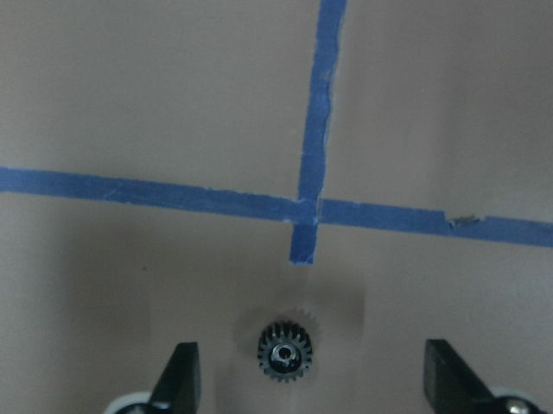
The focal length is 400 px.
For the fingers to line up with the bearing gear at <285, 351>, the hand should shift one centimetre to the left.
